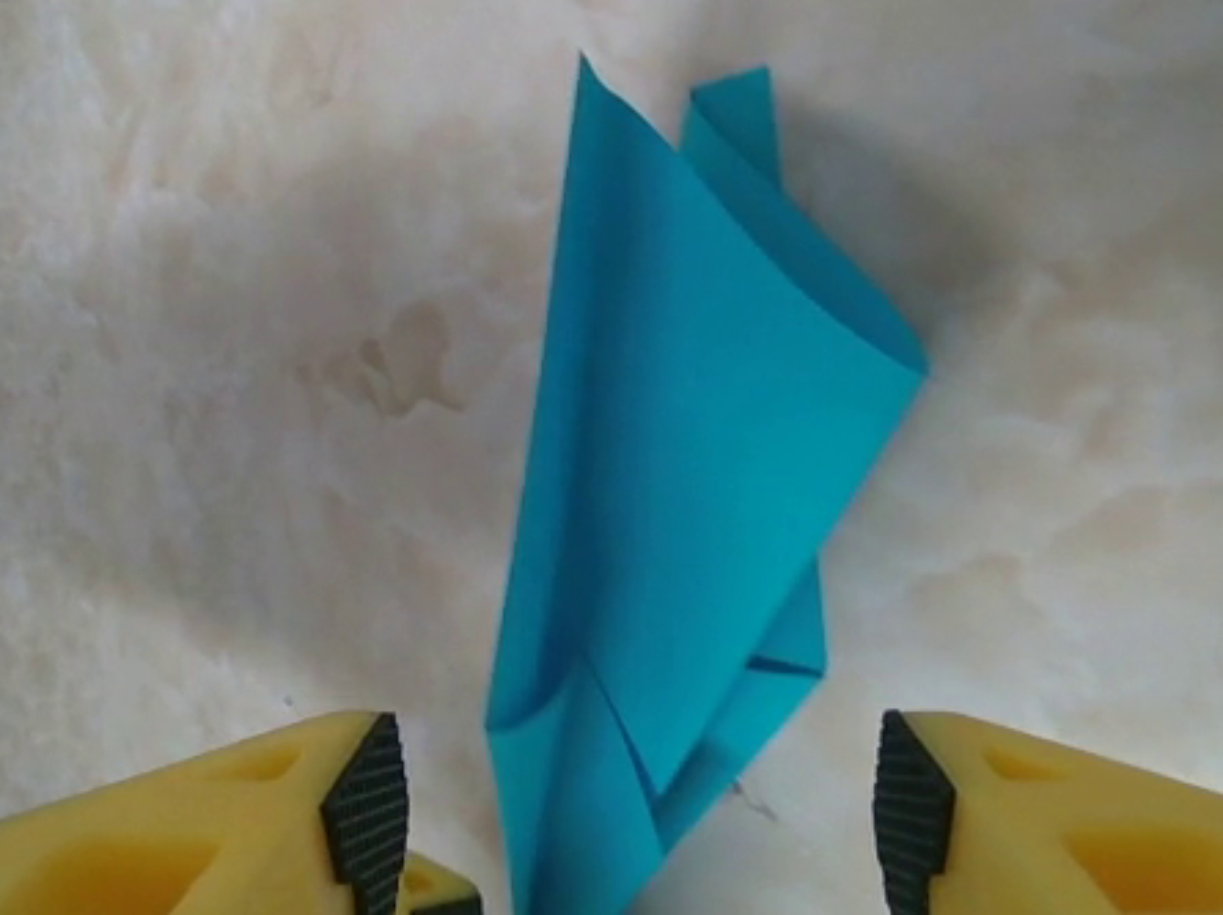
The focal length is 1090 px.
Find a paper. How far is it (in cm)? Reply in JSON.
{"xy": [729, 383], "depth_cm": 17.3}
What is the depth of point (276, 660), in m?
0.331
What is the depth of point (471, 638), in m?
0.257
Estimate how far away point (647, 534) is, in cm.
18.6
